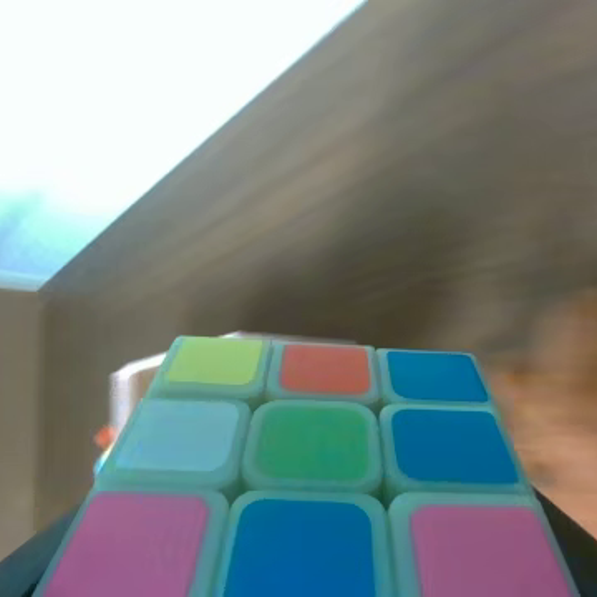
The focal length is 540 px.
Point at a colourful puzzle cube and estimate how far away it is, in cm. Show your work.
Position in the image: (307, 546)
Edges: (226, 543), (388, 543)
Span in the image = 388 - 226 = 162 px
Physical span ≈ 1.9 cm
Depth = focal length × physical span / span in the image = 540 × 1.9 / 162 = 6.3 cm
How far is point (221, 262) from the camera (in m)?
0.551
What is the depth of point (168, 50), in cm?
48.5
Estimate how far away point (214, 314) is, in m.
0.548
